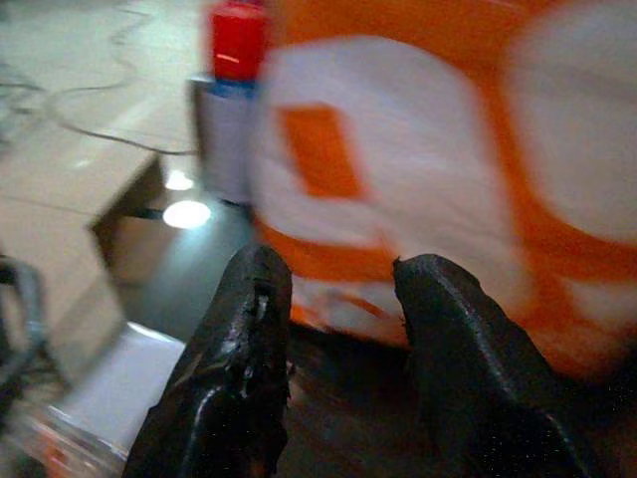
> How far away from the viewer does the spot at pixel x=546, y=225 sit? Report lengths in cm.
Looks like 19.8 centimeters.
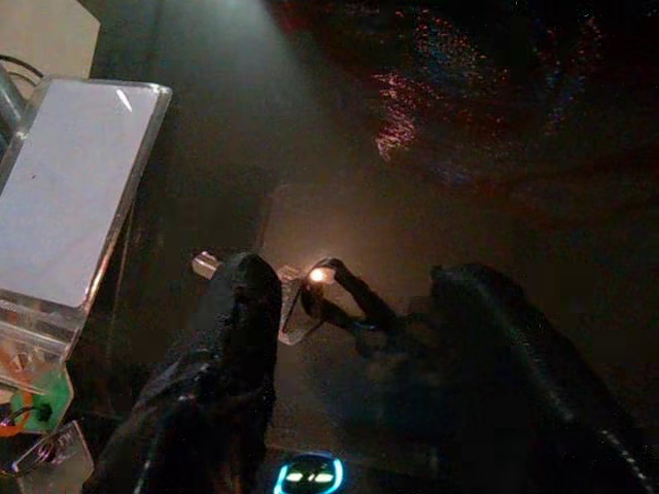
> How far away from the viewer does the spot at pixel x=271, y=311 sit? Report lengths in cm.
Looks like 8.1 centimeters.
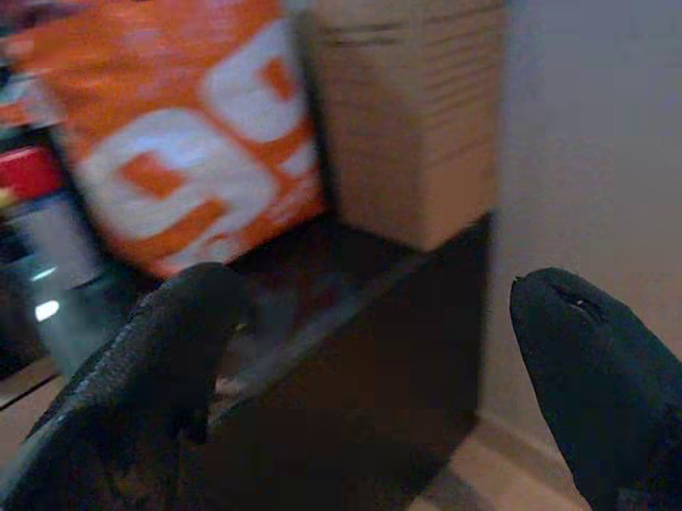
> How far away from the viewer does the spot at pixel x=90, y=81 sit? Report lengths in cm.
Looks like 43.5 centimeters.
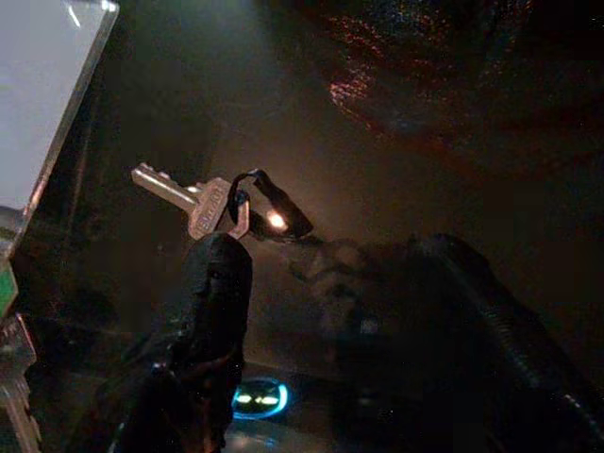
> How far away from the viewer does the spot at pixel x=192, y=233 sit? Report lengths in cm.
Looks like 12.5 centimeters.
